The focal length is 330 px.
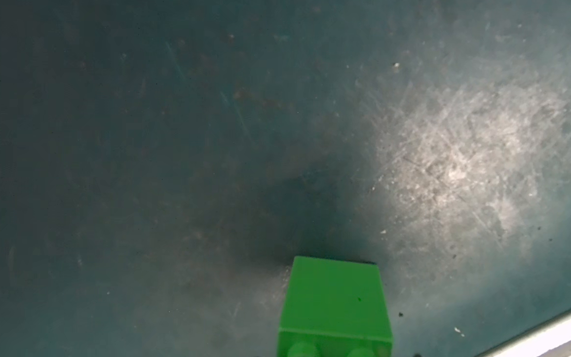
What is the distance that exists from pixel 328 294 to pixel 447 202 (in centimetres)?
5.1

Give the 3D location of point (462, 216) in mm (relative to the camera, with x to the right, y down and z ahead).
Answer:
(62, 12, 106)

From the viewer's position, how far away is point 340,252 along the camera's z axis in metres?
0.116

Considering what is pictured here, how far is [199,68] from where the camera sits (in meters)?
0.108

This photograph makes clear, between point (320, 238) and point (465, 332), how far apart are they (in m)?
0.069

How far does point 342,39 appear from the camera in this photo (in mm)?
99

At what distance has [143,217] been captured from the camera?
0.124m

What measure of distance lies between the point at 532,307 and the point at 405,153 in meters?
0.078

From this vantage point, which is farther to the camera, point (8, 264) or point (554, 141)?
point (8, 264)

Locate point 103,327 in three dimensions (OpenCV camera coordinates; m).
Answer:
(-0.069, 0.055, 0.139)

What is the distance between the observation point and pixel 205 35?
4.13 inches

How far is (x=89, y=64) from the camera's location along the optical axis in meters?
0.113

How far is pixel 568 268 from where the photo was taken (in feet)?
0.341

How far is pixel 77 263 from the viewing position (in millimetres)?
133

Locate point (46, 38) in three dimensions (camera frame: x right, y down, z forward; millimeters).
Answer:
(-69, -38, 113)

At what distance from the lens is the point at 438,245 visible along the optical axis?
110 mm

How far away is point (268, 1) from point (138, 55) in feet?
0.139

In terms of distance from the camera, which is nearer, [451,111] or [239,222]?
[451,111]

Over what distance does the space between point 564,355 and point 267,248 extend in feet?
0.425

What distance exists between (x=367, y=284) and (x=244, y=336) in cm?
5.8

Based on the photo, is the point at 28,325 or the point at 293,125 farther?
the point at 28,325
